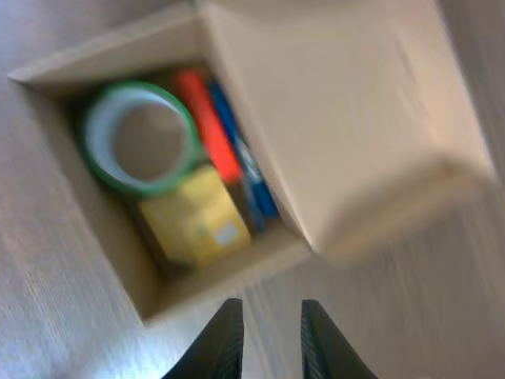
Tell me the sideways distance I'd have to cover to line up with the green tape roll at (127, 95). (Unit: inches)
left: 4.8 in

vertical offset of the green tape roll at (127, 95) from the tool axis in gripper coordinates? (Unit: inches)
up: 1.0 in

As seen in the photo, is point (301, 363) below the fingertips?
yes

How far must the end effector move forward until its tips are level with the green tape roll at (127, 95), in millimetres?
roughly 216 mm

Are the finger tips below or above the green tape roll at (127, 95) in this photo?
below

